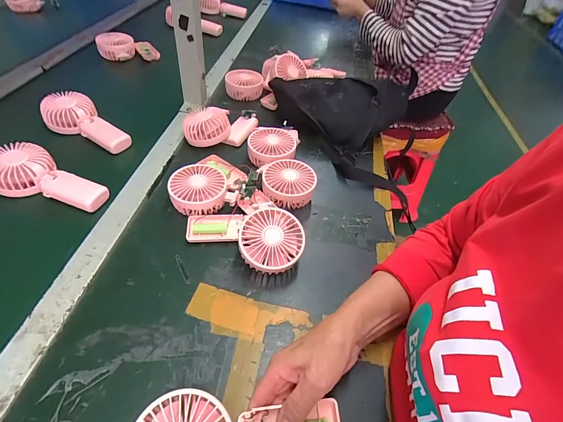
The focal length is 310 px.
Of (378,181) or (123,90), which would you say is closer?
(378,181)

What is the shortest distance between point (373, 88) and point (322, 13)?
31.26 inches

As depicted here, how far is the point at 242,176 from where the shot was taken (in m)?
0.538

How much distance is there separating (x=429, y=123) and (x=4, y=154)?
1.164 meters

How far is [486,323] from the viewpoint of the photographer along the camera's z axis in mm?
214

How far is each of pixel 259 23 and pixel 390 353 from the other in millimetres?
1137

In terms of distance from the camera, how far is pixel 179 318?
37.4 centimetres

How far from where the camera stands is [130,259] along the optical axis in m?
0.417

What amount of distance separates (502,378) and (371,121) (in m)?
0.507

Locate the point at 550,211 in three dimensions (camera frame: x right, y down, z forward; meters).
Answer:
(0.177, 0.000, 0.204)

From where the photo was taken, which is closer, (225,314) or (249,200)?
(225,314)

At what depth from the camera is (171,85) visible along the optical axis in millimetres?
867

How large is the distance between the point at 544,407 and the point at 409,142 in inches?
43.58

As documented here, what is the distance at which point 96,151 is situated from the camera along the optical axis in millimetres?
550

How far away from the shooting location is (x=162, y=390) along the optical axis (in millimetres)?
322

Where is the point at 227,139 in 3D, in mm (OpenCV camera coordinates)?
(-105, -138, 598)

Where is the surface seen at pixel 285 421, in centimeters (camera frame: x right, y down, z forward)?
(0.3, 19.0, 27.8)

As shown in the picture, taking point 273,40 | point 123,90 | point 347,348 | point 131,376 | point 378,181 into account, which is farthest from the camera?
point 273,40

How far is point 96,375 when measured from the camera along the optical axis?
325 mm

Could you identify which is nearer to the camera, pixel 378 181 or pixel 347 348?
pixel 347 348

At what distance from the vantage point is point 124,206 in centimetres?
46.5

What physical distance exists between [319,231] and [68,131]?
1.598 ft

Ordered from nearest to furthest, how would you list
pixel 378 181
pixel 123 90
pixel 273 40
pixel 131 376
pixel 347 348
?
pixel 347 348 → pixel 131 376 → pixel 378 181 → pixel 123 90 → pixel 273 40
